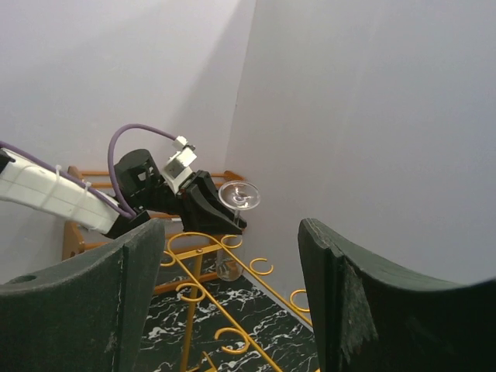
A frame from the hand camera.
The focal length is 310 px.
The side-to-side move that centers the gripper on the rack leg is 9.3cm to the left.
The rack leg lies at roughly 50.3cm from the camera.
